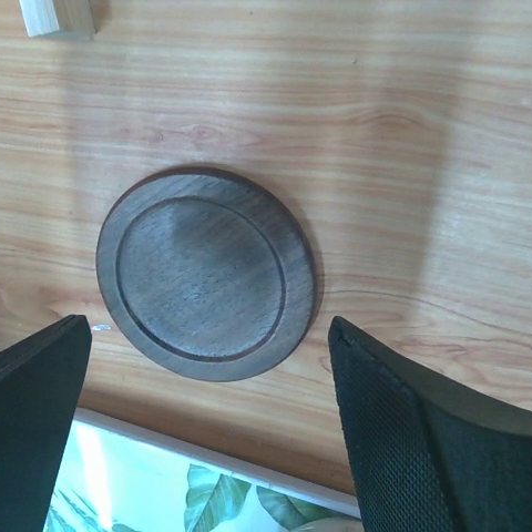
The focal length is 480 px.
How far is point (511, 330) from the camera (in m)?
0.166
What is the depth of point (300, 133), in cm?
16.1
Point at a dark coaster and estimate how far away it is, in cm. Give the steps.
Pixel: (205, 268)
Opposite edges: (126, 192), (287, 354)
Size in pixels = √((287 - 126)² + (354 - 192)²) = 228 px
True size ≈ 9.0 cm
Distance = focal length × true size / size in pixels = 480 × 9.0 / 228 = 18.9 cm
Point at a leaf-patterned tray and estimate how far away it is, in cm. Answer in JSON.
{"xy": [143, 482], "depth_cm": 23.9}
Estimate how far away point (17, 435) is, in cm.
9.9
